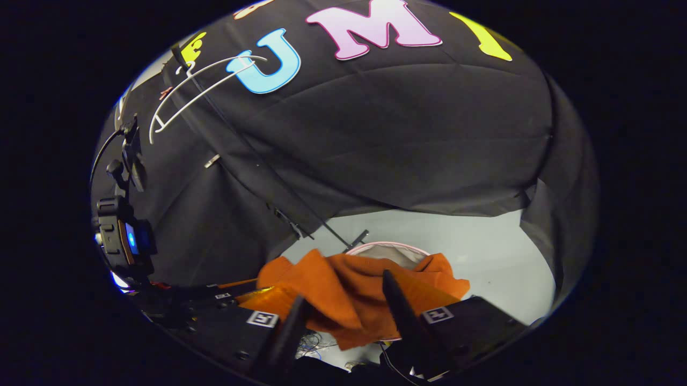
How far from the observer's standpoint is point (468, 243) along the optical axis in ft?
2.33

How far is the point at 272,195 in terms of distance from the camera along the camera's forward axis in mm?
1050

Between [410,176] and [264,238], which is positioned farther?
[264,238]

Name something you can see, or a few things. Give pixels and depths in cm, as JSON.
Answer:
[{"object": "pink-rimmed hamper", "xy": [389, 250], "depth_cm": 49.2}]

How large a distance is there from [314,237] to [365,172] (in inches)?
30.46

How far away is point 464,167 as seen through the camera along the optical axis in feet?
2.04

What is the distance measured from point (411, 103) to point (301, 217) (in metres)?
1.10

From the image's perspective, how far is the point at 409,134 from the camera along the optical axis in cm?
57.2

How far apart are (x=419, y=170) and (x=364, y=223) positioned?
62.6 cm

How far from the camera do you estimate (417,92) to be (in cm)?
41.2

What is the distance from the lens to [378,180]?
84.2cm

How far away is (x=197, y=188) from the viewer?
0.73m

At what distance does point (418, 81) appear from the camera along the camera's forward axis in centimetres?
37.6

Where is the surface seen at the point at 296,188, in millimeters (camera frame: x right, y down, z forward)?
(-315, -60, 1093)

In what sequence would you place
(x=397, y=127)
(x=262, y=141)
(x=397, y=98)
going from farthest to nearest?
(x=262, y=141) → (x=397, y=127) → (x=397, y=98)

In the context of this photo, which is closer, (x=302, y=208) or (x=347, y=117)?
(x=347, y=117)

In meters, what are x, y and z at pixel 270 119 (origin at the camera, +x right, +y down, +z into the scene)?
(-0.316, -0.374, 0.619)

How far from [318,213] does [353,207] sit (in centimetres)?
27.1
